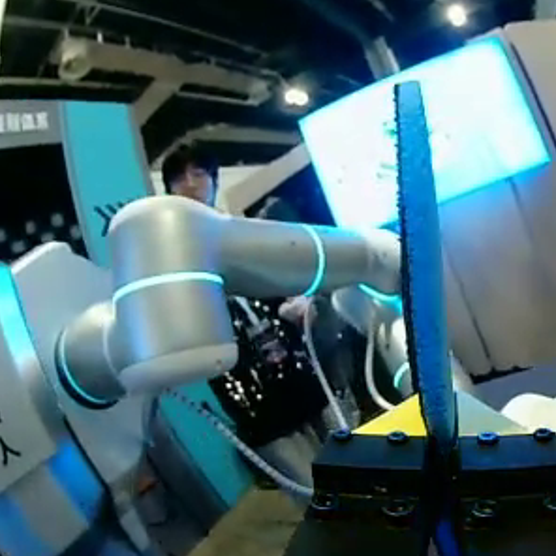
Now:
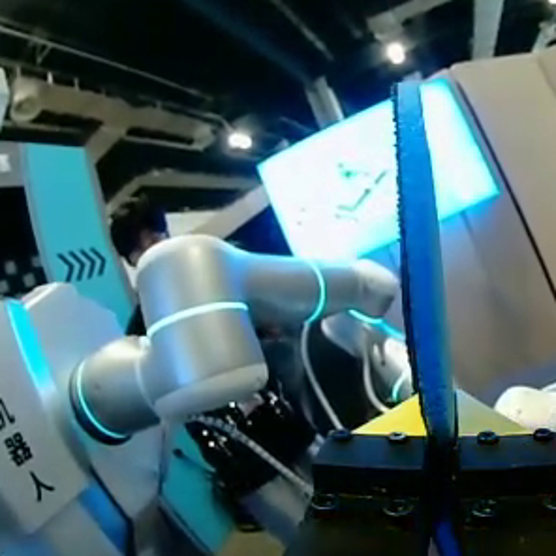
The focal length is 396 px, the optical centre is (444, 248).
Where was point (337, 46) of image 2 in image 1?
[396, 6]
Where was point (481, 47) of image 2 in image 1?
[544, 13]
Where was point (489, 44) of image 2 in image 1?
[552, 10]
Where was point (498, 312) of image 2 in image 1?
[542, 287]
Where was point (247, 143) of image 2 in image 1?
[303, 100]
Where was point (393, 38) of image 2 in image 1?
[454, 0]
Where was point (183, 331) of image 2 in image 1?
[144, 302]
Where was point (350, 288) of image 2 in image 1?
[358, 261]
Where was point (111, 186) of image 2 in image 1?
[163, 141]
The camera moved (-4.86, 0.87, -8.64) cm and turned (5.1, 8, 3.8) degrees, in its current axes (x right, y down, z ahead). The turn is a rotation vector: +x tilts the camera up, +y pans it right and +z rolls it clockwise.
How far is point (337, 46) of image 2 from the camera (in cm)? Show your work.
In image 1: (396, 6)
Lens distortion: too large to triangulate
Depth by eye ~ 467.2 cm
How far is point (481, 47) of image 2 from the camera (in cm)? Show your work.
In image 1: (544, 13)
Lens distortion: too large to triangulate
Depth by eye ~ 557.8 cm
